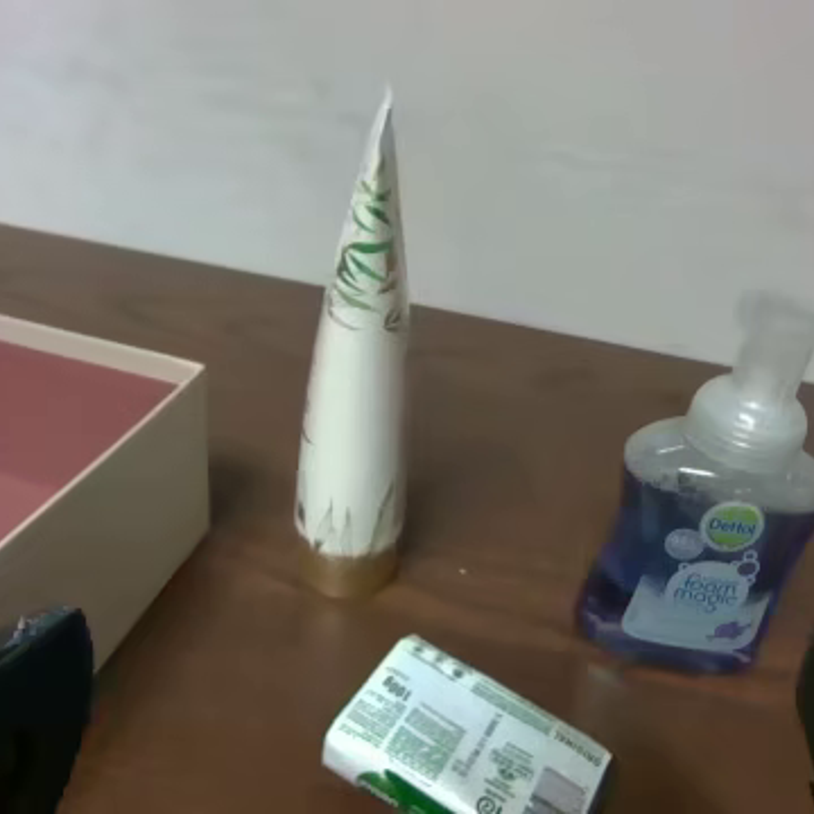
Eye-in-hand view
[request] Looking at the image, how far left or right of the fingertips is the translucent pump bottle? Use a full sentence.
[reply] For the fingers to line up with the translucent pump bottle, the hand should shift 10.5 cm to the right.
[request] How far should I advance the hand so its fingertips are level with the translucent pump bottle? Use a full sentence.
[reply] The approach depth from the fingertips to the translucent pump bottle is about 16.0 cm.
